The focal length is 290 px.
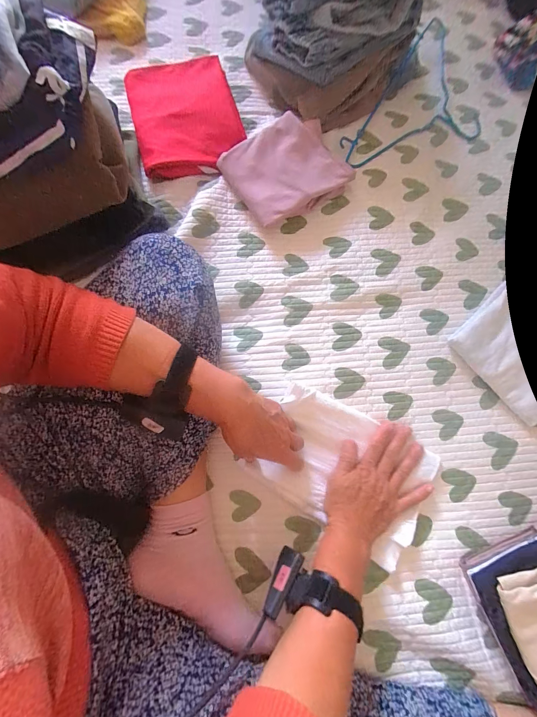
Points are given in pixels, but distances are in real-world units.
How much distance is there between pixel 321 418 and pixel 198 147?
50.5 centimetres

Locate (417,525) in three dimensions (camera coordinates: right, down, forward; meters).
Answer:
(0.210, 0.235, 0.408)

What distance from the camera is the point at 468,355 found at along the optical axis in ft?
1.45

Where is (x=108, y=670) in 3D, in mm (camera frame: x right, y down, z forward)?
(-157, 306, 284)

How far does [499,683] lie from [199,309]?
0.59 meters

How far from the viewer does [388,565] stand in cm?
37.6

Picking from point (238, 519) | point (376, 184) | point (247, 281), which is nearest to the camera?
point (238, 519)

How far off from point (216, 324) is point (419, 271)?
35.7 cm

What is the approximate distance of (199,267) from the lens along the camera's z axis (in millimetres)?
368

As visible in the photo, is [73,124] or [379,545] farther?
[379,545]

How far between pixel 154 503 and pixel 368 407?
1.078 feet

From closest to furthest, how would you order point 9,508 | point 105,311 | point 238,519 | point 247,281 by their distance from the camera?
point 9,508, point 105,311, point 238,519, point 247,281

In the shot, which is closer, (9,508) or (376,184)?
(9,508)

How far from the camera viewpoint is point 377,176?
53.0 cm

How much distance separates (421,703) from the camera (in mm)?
333

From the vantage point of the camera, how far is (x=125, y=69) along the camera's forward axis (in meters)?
0.54

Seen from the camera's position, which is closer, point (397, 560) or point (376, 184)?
point (397, 560)

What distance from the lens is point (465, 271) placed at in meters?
0.49

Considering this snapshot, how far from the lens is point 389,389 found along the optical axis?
44.8 centimetres

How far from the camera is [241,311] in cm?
47.6

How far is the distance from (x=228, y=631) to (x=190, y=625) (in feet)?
0.15

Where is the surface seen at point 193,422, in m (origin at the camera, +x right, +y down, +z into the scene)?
(-0.094, 0.080, 0.362)

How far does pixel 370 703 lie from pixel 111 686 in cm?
27.7
